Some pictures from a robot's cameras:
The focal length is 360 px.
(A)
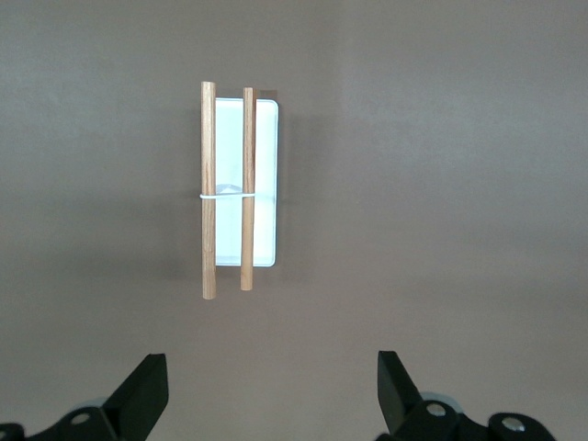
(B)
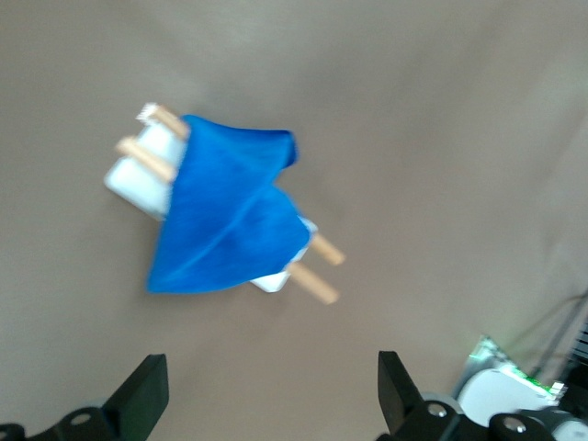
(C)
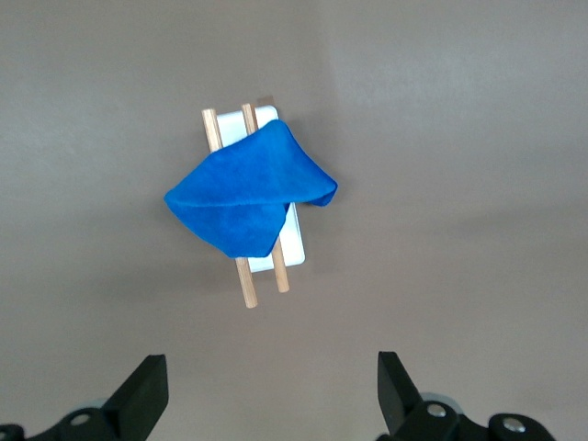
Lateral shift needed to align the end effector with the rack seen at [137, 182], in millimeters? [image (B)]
It comes to 166 mm to the left.

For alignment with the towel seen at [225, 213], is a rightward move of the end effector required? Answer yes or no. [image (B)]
no

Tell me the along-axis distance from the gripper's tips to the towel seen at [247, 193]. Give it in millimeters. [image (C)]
248 mm ahead.

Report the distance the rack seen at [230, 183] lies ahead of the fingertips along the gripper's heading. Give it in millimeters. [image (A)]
Around 349 mm to go.

